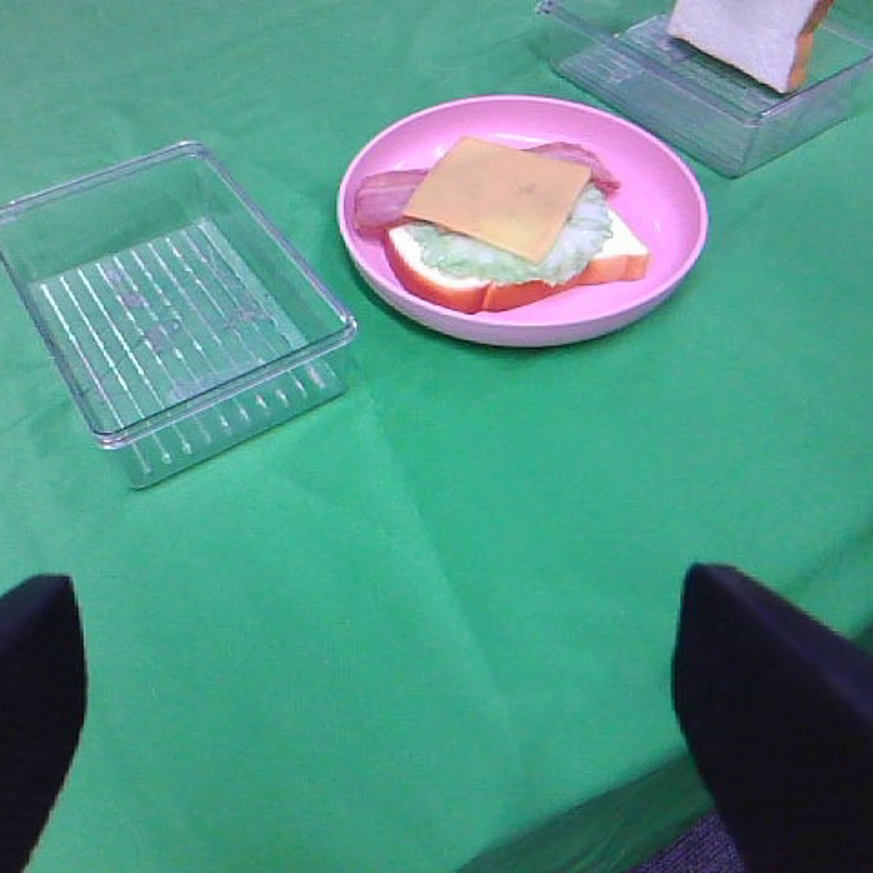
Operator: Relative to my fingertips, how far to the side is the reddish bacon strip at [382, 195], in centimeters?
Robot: Right: 1.0 centimeters.
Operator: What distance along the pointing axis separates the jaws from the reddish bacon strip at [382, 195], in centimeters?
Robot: 43.9 centimeters.
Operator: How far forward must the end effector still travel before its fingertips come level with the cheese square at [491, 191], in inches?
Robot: 16.8 inches.
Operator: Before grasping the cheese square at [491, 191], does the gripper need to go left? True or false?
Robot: False.
